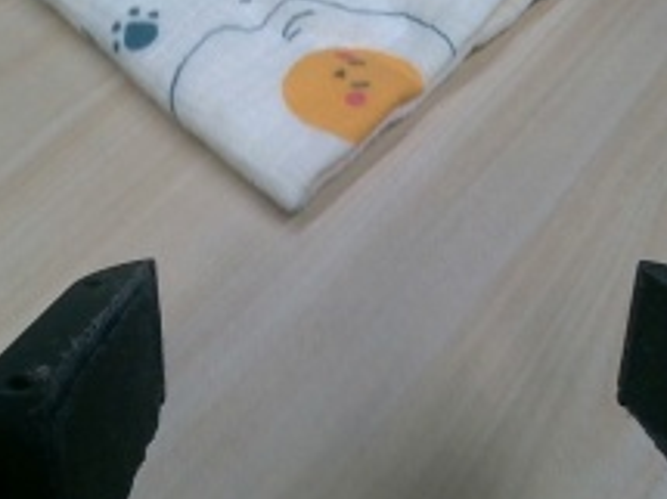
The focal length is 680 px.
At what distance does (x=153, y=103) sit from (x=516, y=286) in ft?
0.362

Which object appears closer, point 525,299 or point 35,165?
point 525,299

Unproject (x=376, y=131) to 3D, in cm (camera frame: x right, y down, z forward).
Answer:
(1.1, -3.1, 17.6)

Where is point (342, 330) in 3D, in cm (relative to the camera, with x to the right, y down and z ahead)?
(0.2, 1.8, 15.2)

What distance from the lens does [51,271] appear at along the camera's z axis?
163 mm

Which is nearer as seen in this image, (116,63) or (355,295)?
(355,295)

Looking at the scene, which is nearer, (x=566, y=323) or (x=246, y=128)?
(x=566, y=323)

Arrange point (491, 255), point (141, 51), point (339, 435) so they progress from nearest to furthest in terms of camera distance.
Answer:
point (339, 435), point (491, 255), point (141, 51)

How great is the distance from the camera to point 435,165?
174mm

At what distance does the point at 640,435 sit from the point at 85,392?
113 mm

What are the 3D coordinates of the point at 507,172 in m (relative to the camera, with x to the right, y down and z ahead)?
(0.044, -0.020, 0.172)

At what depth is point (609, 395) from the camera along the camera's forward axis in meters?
0.141

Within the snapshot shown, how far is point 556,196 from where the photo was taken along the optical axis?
0.551 ft

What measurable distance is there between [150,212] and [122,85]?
0.046 m

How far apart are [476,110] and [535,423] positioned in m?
0.086

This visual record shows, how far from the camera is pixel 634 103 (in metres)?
0.182

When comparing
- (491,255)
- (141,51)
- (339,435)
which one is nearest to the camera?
(339,435)

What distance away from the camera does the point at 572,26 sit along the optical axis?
0.198 m

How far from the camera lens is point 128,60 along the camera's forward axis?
0.187 metres

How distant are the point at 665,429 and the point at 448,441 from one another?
0.056 m

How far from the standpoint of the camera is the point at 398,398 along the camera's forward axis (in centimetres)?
14.3

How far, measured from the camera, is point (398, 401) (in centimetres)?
14.3
